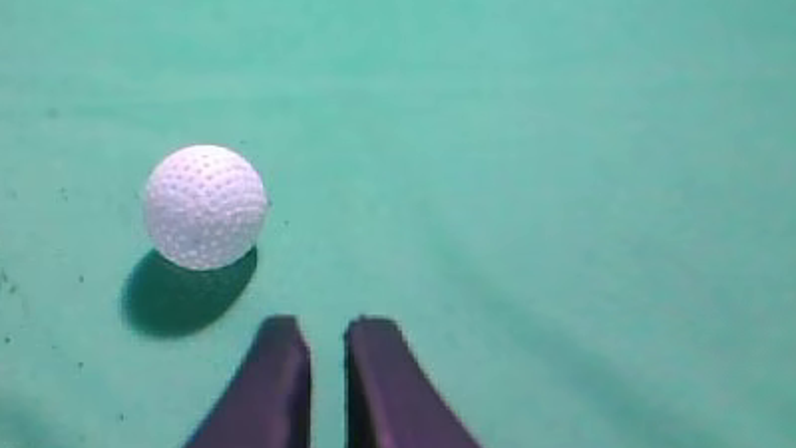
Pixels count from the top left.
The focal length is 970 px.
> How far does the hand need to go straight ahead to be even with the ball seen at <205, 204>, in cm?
Estimated 16.0cm.
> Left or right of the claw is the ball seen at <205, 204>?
The answer is left.
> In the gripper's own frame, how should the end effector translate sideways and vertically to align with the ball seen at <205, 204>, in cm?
The gripper should go 3.1cm to the left and 7.8cm down.
